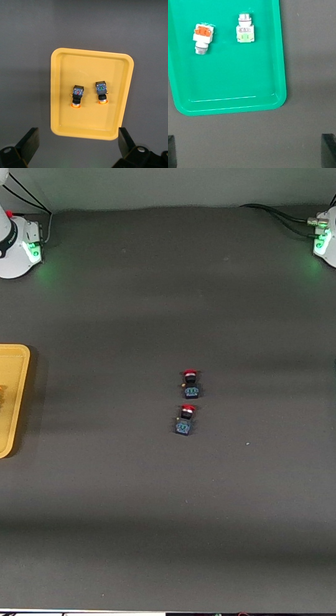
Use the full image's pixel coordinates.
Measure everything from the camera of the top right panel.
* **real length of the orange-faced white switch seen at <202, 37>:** 6.9 cm.
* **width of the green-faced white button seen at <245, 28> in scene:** 3.7 cm.
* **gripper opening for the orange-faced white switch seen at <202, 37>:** 4.0 cm.
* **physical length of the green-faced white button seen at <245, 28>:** 6.1 cm.
